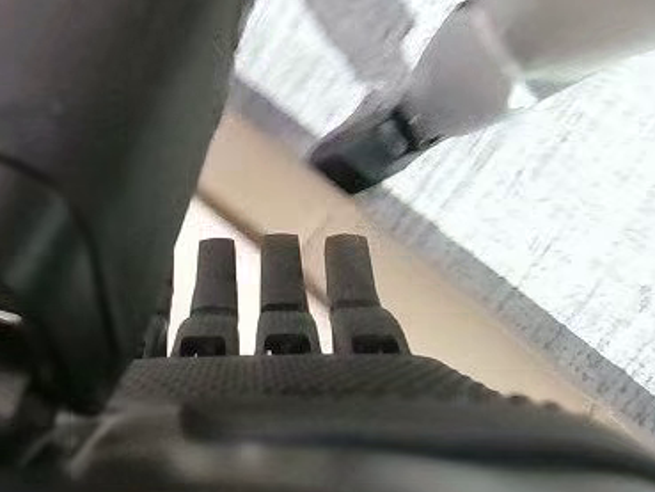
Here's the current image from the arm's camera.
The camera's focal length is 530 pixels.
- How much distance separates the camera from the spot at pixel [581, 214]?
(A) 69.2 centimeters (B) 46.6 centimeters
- A
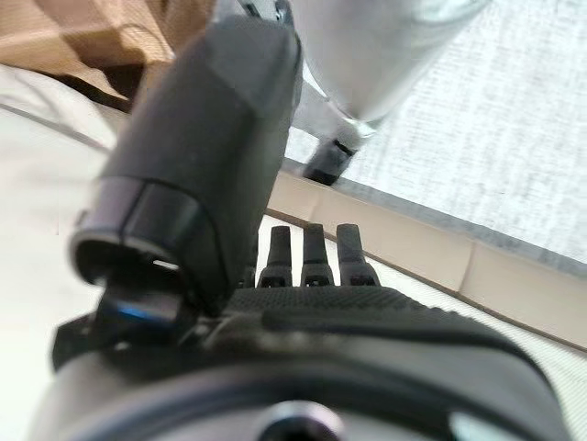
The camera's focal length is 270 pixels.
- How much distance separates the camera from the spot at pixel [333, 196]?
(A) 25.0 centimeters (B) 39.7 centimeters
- B
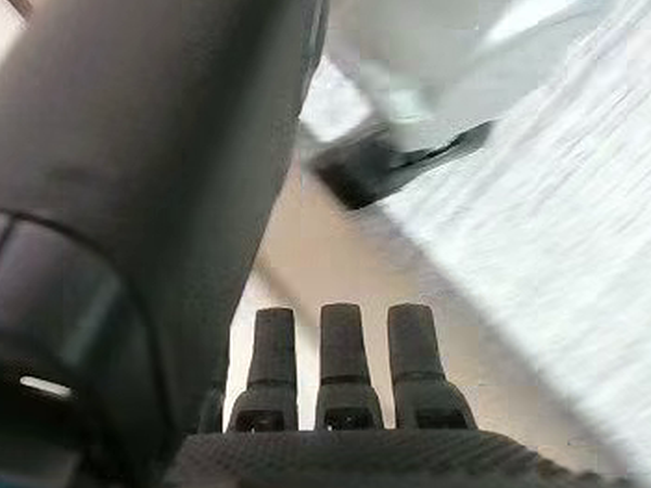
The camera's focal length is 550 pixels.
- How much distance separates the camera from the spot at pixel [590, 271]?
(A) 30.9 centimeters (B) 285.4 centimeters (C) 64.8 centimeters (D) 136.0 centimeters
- C
